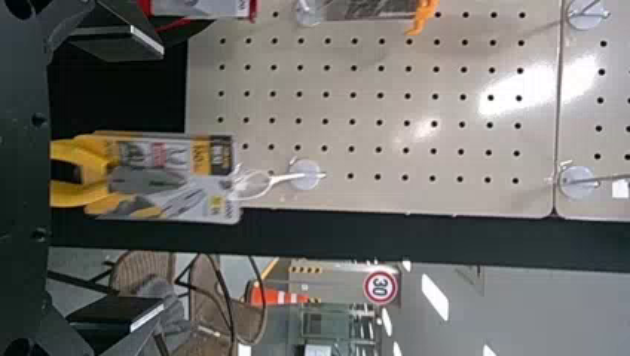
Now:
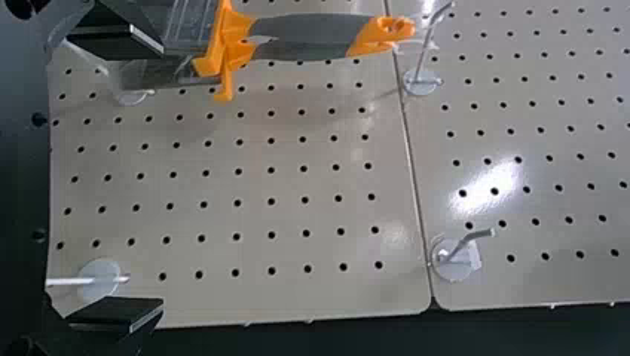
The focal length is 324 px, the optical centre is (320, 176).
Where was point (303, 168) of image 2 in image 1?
[463, 96]
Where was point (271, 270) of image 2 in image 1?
[432, 178]
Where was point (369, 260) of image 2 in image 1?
[508, 176]
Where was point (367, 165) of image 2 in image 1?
[518, 97]
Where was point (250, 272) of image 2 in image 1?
[416, 178]
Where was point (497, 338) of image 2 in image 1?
[588, 239]
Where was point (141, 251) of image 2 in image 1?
[333, 156]
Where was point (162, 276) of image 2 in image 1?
[350, 176]
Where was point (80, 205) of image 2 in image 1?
[281, 115]
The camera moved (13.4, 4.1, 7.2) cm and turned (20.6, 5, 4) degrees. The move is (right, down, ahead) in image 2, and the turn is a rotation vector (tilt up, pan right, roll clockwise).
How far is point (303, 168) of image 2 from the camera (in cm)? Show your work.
Match in image 1: (463, 96)
Lens distortion: small
With the camera's turn undone = (463, 96) rotated by (-20.6, -5, -4) degrees = (425, 207)
Parallax in x = 425 - 303 = 122 px
Pixels from centre = 425 - 320 = 105 px
Depth = (focal length × move right - pixels from centre × move ahead) / parallax = (324 × 13.4 - 105 × 7.2) / 122 = (4341.6 - 756) / 122 = 3585.6 / 122 = 29.4 cm
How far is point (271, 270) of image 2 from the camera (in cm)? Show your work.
Match in image 1: (432, 178)
Lens distortion: small
With the camera's turn undone = (432, 178) rotated by (-20.6, -5, -4) degrees = (411, 291)
Parallax in x = 411 - 271 = 140 px
Pixels from centre = 411 - 320 = 91 px
Depth = (focal length × move right - pixels from centre × move ahead) / parallax = (324 × 13.4 - 91 × 7.2) / 140 = (4341.6 - 655.2) / 140 = 3686.4 / 140 = 26.3 cm
